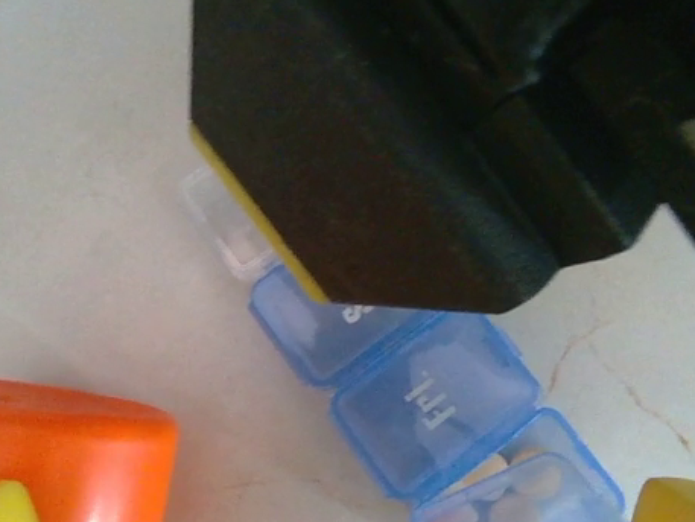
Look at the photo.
Operator: Depth-wise, the containers at (x=441, y=426) or the table at (x=32, y=152): which comes first?
Robot: The containers, it seems.
Operator: Which is farther from the spot the photo was taken from, the point at (x=449, y=324) or the point at (x=432, y=85)?
Robot: I'd go with the point at (x=449, y=324).
Operator: If I drew a straight line from the orange bottle at (x=96, y=518) to the table at (x=32, y=152), how long would it be?
Robot: It's about 3.8 inches.
Operator: How far is the point at (x=514, y=369) from me, looking through this camera?
Robot: Its depth is about 4.9 inches.
Operator: Estimate the camera's range to the point at (x=647, y=464).
Robot: Estimated at 5.7 inches.
Operator: Quick sanity check: the orange bottle at (x=96, y=518) more than 2 inches out from the camera? Answer yes or no.
Robot: Yes
Operator: Am I right that the point at (x=20, y=192) is closer to the camera than the point at (x=245, y=134), or not? Answer yes or no.
Robot: No
